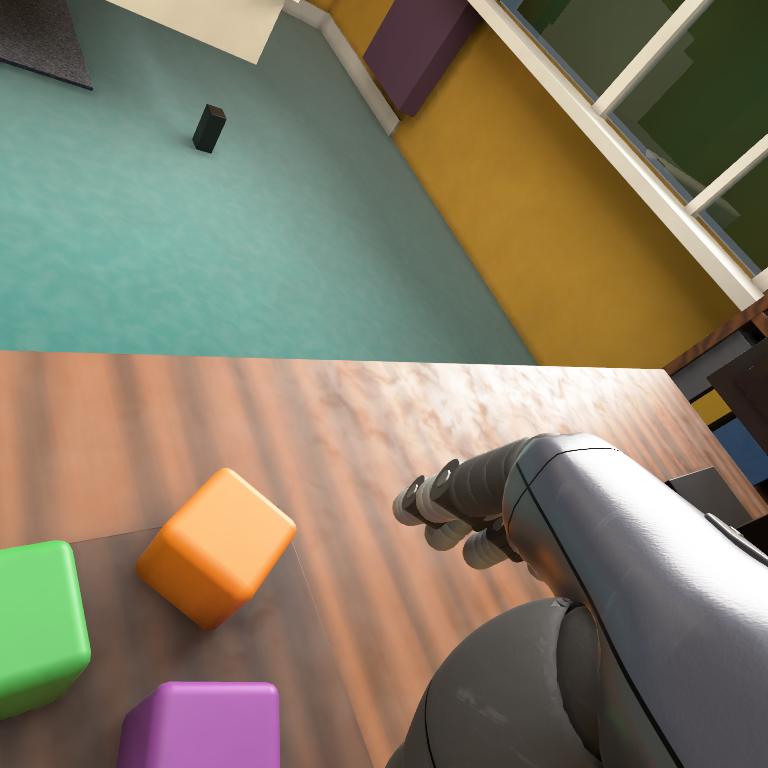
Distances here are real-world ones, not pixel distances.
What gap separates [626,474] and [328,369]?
1.549 feet

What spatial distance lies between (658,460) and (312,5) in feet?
12.50

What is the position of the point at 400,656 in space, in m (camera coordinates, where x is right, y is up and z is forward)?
(0.012, -0.204, 0.422)

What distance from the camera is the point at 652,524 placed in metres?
0.10

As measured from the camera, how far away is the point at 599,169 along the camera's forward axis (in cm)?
237.3

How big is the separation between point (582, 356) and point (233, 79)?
1997mm

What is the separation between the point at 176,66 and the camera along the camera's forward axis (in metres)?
2.34

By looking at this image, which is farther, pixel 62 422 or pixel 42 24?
pixel 42 24

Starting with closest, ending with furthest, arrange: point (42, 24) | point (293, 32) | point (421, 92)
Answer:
1. point (42, 24)
2. point (421, 92)
3. point (293, 32)

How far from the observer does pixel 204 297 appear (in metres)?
1.62

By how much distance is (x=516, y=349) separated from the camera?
8.398ft

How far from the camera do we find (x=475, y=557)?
8.56 inches

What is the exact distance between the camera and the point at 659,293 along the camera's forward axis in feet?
7.22

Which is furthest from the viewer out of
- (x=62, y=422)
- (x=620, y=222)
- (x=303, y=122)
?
(x=303, y=122)

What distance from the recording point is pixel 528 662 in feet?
0.29

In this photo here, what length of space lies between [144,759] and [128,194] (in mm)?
1750

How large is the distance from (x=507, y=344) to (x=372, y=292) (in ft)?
2.40

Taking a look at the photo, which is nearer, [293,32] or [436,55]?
[436,55]

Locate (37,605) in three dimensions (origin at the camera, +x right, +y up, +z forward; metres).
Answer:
(-0.157, -0.101, 0.257)

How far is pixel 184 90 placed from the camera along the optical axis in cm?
225.8

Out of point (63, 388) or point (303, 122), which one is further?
point (303, 122)

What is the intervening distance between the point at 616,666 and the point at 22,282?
152.8 centimetres

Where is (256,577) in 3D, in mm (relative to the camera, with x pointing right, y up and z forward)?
(-73, -111, 325)
